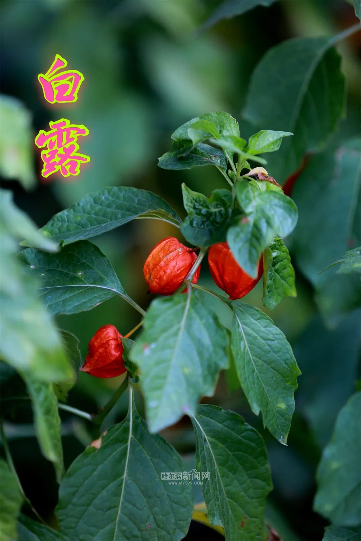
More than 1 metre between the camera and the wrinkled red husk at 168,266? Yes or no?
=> No
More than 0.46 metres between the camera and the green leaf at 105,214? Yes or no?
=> Yes
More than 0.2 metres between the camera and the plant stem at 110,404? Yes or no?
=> Yes
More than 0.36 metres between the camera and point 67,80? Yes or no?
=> Yes
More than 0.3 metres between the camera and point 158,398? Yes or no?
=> Yes
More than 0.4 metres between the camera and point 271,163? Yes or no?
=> Yes
